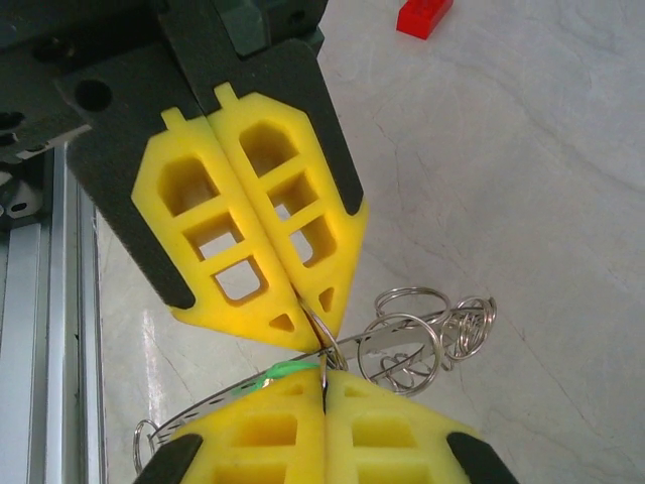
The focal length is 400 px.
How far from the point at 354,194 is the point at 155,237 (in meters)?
0.04

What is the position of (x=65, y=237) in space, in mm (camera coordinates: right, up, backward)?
(-181, 4, -282)

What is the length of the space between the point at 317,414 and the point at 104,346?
225mm

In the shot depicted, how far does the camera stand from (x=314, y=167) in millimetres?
86

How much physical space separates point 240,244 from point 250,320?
0.02 metres

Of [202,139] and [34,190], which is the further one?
[34,190]

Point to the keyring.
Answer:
[329, 337]

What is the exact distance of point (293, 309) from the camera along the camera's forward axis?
9.2 cm

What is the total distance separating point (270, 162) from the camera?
0.313ft

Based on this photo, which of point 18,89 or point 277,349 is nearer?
point 18,89

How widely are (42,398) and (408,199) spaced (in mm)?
269

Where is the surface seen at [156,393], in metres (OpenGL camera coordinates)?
(-0.095, -0.089, -0.233)

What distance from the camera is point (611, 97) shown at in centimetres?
33.2

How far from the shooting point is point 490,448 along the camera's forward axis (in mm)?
60

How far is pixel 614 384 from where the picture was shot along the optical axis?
9.00 inches

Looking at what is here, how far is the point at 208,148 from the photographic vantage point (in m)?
0.08

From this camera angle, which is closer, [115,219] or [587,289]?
[115,219]

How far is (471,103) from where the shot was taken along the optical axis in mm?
333
